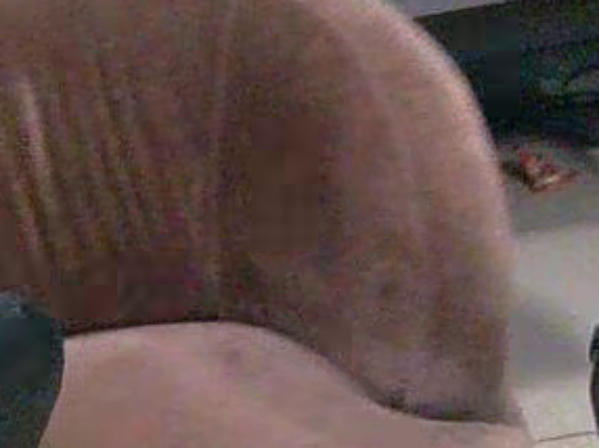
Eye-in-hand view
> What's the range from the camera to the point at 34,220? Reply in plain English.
The camera sees the point at 34,220 at a depth of 853 mm.
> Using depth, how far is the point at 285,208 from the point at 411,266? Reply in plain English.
distance from the point at 285,208 to the point at 411,266 is roughly 151 mm
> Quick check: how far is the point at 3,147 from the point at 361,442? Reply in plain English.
The estimated distance from the point at 361,442 to the point at 3,147 is 458 mm.
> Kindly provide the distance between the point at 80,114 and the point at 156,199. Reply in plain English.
The distance separating the point at 80,114 and the point at 156,199 is roughly 112 mm.
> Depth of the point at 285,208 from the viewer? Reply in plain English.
From the lens, the point at 285,208 is about 762 mm away.
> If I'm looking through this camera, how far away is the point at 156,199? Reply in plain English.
The camera is separated from the point at 156,199 by 844 mm.
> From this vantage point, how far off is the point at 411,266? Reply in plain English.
The depth of the point at 411,266 is 657 mm.
